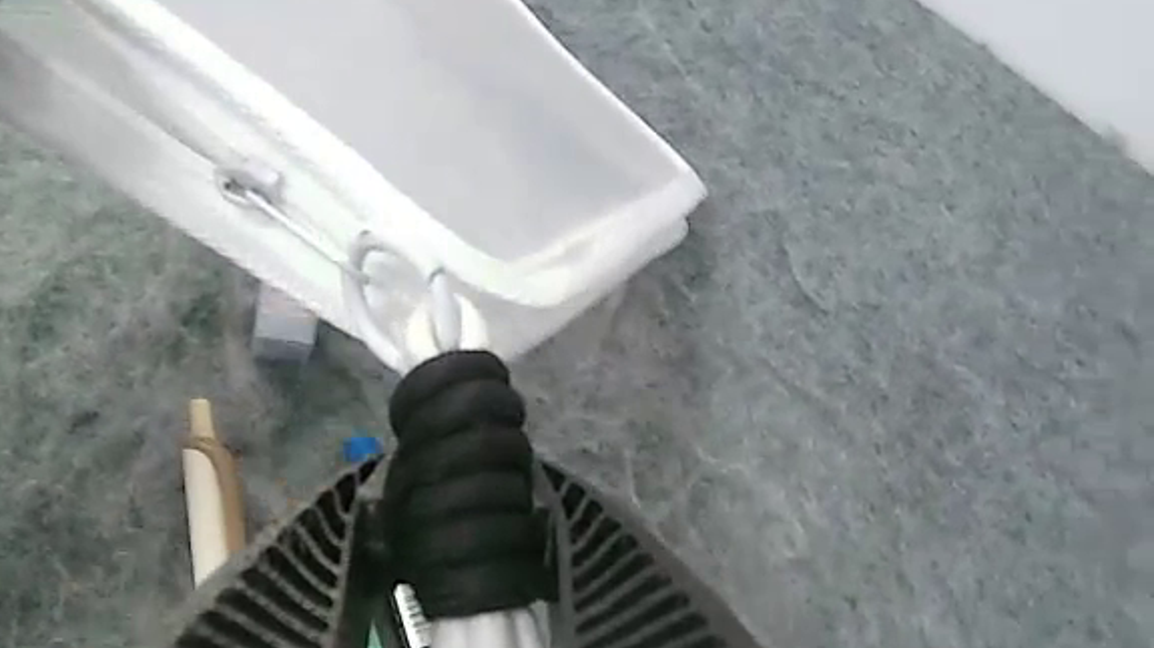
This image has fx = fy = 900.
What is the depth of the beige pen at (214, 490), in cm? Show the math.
True span ≈ 1.3 cm
Endpoints: (185, 493), (239, 488)
Span in pixels = √((239 - 185)² + (493 - 488)²) = 54 px
Depth = focal length × true span / span in pixels = 900 × 1.3 / 54 = 21.7 cm
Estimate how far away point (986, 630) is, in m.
0.27
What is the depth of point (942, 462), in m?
0.29
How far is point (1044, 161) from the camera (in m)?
0.39
